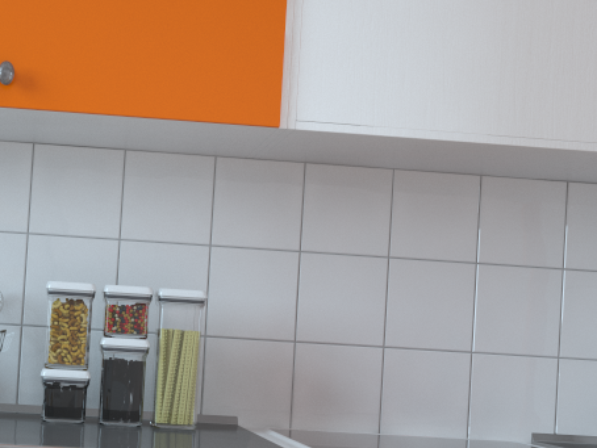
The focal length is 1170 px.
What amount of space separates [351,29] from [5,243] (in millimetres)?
797

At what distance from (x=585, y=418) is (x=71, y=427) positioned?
1.13 meters

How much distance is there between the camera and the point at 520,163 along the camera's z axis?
2365 millimetres

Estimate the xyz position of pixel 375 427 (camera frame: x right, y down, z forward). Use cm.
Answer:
(16, 42, 243)

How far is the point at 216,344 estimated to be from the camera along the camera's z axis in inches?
93.6

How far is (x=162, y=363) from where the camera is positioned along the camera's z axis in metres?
2.14

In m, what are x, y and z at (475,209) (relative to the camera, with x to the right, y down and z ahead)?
(0.36, -0.03, 2.52)

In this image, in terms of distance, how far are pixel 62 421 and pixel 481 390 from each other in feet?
2.95

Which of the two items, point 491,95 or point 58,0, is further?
point 491,95

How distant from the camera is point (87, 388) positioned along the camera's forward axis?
212 cm

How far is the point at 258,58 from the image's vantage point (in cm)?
208

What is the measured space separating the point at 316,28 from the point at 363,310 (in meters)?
0.63

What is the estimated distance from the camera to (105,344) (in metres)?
2.12

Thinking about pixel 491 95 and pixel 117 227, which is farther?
pixel 117 227

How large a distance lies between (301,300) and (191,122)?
1.73ft

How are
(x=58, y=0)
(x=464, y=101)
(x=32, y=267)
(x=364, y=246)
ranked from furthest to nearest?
1. (x=364, y=246)
2. (x=32, y=267)
3. (x=464, y=101)
4. (x=58, y=0)

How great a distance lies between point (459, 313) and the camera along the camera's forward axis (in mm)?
2489

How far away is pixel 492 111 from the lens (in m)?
2.17

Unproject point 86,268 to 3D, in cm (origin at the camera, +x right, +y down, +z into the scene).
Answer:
(-43, 9, 233)

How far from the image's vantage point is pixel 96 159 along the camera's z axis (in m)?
2.36

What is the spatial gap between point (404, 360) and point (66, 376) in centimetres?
74

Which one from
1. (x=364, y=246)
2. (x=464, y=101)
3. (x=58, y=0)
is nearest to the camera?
(x=58, y=0)

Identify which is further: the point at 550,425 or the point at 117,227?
the point at 550,425
